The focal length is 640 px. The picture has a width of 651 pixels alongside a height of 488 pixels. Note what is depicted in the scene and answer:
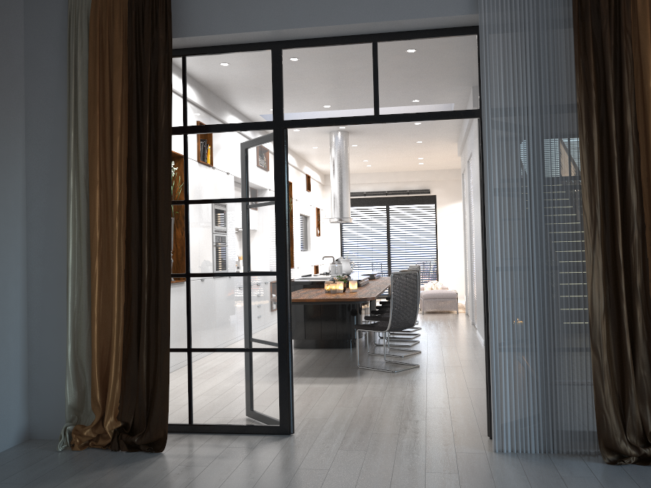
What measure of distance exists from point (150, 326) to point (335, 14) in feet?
7.72

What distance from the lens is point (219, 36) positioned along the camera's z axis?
14.0 ft

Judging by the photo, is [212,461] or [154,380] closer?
[212,461]

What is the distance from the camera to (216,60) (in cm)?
446

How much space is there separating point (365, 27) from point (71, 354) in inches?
114

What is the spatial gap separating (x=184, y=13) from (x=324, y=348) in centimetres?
502

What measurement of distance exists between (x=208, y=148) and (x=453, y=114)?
1.70 metres

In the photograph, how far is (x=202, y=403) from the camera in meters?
4.45

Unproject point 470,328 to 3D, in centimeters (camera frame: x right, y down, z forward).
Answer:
(228, 133, 1002)

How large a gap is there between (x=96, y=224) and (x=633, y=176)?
133 inches

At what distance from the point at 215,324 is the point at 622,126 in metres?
2.90

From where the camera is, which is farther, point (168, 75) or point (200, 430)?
point (200, 430)

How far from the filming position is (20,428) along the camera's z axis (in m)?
4.33

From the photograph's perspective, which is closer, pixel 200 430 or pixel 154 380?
pixel 154 380

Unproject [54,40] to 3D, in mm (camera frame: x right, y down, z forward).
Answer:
(-1886, -1415, 4423)

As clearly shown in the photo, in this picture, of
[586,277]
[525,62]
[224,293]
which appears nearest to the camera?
[586,277]

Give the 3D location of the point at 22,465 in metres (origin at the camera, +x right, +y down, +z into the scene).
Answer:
(-1.82, 1.33, 3.85)

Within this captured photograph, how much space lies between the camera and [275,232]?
4365 mm

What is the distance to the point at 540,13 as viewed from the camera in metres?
3.86

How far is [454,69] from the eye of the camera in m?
4.20

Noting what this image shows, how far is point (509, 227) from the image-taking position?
3889 millimetres

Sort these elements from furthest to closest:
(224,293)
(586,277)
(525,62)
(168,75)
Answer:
(224,293) > (168,75) > (525,62) > (586,277)

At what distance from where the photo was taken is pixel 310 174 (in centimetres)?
1495
